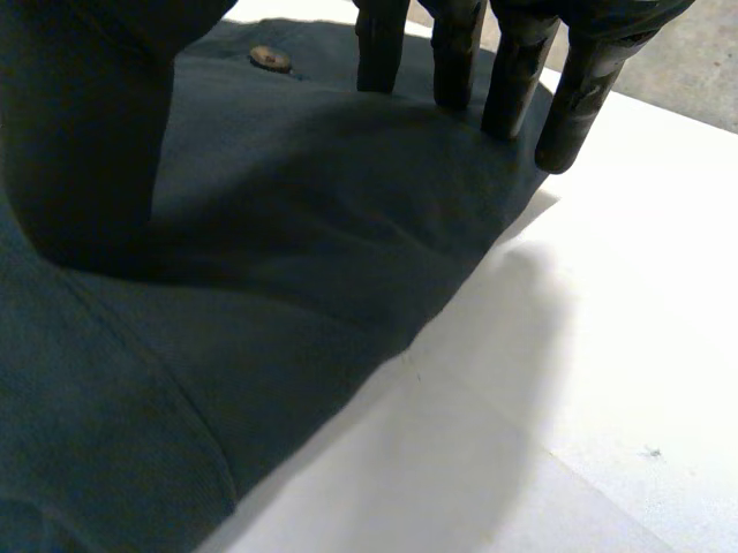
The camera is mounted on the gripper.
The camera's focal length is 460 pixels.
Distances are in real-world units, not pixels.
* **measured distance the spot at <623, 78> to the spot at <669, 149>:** 16.2 cm
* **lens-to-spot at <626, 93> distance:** 54.5 cm
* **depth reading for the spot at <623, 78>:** 54.3 cm
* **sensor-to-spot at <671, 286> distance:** 30.1 cm
